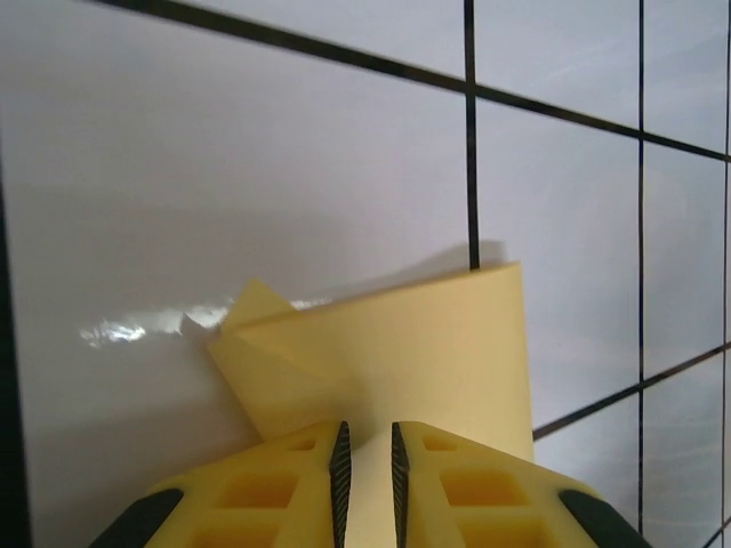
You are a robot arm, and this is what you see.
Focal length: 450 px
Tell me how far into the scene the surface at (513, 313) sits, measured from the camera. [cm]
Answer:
About 12.9 cm
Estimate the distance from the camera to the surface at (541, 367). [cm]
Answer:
About 14.0 cm
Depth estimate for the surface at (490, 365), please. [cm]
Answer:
About 12.5 cm
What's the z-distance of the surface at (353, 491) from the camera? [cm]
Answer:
About 9.9 cm
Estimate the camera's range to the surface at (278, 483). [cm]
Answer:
About 7.1 cm
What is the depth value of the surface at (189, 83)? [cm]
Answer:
About 7.6 cm
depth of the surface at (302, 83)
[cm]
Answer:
About 8.9 cm
